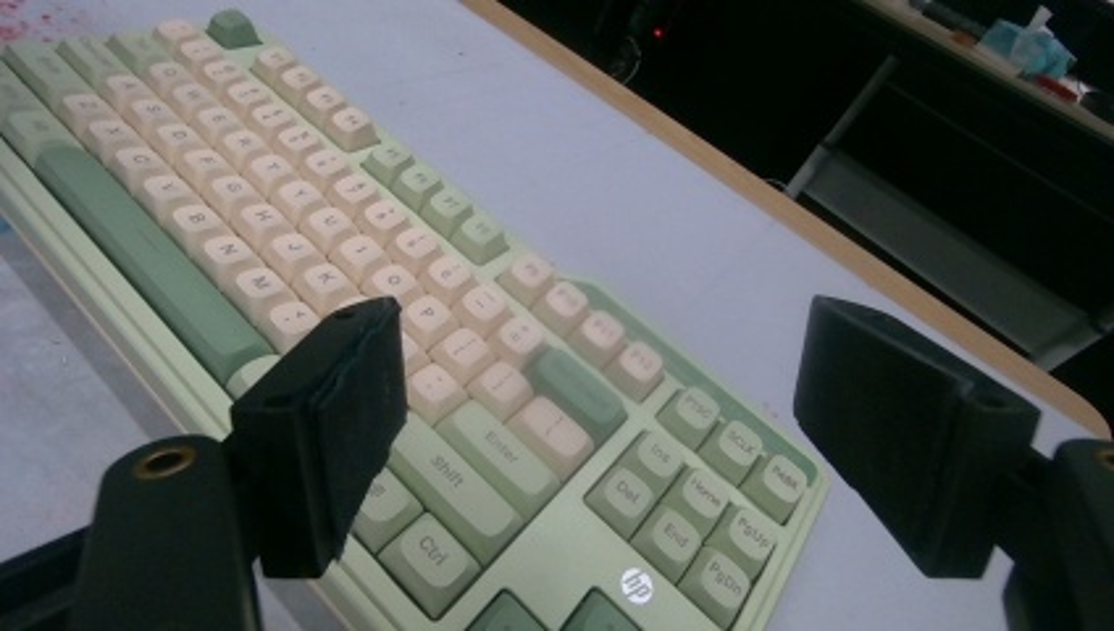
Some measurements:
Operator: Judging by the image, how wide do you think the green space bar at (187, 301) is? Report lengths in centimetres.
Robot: Something like 1.7 centimetres.
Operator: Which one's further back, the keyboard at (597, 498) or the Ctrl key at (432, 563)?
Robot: The keyboard is more distant.
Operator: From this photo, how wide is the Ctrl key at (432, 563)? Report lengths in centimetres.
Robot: 2.2 centimetres wide.
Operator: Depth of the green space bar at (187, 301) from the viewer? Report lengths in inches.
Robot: I'd say 7.1 inches.
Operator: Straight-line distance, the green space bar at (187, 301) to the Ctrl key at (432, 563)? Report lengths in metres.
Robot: My estimate is 0.114 metres.
